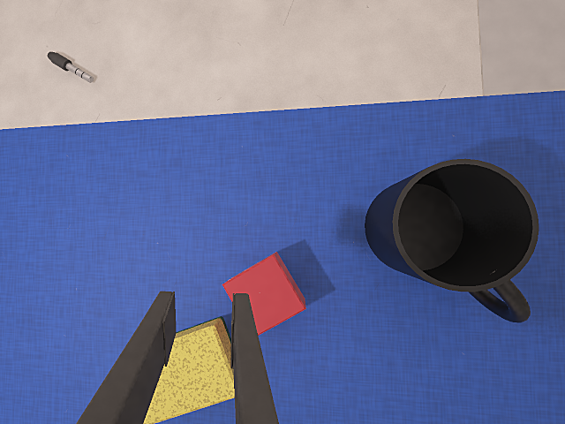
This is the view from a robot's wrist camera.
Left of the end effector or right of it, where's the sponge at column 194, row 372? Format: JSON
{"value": "left"}

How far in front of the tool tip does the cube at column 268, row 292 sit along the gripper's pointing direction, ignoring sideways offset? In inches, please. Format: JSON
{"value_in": 3.8}

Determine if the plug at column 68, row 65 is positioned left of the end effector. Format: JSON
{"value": true}

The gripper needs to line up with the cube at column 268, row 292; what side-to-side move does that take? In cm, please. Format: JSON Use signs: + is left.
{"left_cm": -3.6}

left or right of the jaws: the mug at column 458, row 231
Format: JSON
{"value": "right"}

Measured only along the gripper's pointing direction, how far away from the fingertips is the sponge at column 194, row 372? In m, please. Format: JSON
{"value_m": 0.092}

